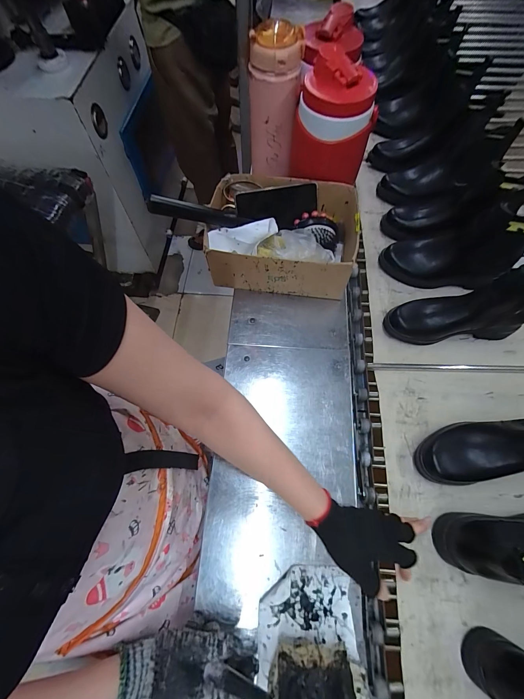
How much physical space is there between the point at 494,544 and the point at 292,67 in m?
0.787

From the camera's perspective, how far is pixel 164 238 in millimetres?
1533

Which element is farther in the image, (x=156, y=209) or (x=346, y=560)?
(x=156, y=209)

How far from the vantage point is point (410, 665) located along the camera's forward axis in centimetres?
37.3

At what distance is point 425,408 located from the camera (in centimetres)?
52.3

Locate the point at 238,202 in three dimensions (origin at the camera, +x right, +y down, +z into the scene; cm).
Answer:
(-4.6, -28.9, 60.4)

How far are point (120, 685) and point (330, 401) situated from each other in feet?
1.432

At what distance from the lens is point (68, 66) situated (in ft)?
2.940

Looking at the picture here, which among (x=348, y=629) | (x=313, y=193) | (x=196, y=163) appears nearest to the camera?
(x=348, y=629)

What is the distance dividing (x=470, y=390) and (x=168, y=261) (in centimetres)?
148.2

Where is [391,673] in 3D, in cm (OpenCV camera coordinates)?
(17.4, 43.8, 37.3)

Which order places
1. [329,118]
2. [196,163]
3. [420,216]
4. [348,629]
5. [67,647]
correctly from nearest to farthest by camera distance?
1. [67,647]
2. [348,629]
3. [329,118]
4. [420,216]
5. [196,163]

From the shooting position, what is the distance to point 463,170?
66.5 cm

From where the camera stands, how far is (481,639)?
0.372 m

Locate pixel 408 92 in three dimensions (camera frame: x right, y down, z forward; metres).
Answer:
(0.377, -0.659, 0.798)

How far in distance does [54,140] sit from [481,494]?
1397 millimetres

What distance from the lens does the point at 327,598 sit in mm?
382

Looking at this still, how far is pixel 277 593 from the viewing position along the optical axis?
378mm

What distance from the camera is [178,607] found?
0.404 m

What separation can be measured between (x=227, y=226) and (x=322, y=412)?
1.233ft

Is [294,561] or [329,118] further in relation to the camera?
[329,118]

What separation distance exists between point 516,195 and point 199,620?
887 mm
